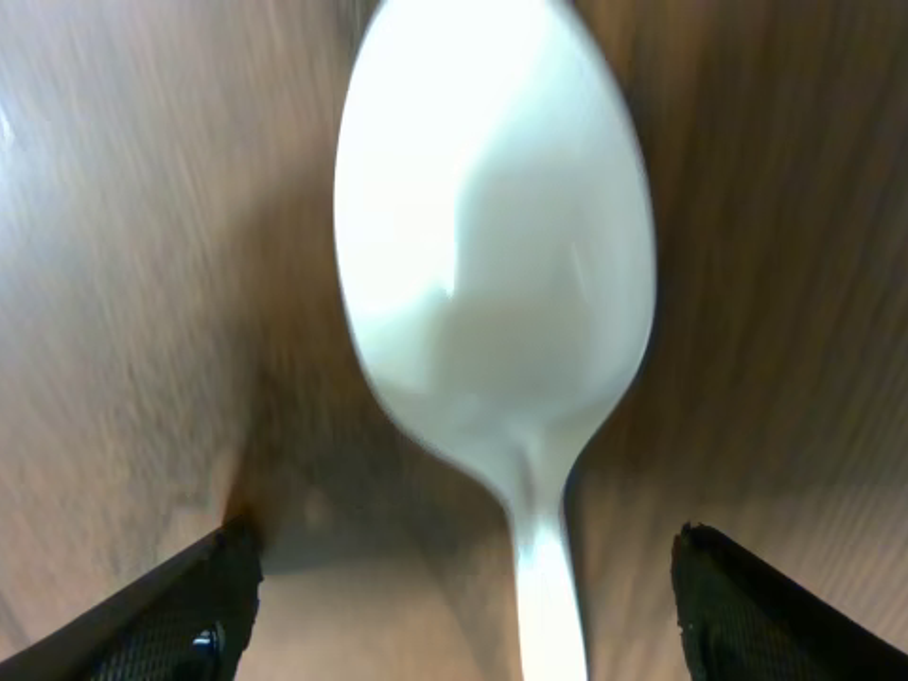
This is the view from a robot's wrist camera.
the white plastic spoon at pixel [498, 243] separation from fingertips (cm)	5.3
